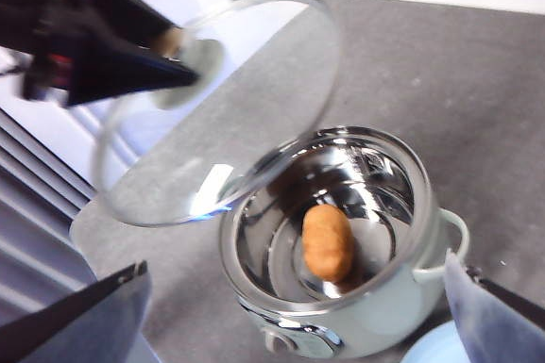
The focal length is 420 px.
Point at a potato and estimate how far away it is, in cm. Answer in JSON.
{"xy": [328, 242], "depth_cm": 45.7}
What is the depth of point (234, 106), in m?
0.86
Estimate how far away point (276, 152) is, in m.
0.50
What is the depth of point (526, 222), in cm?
49.5
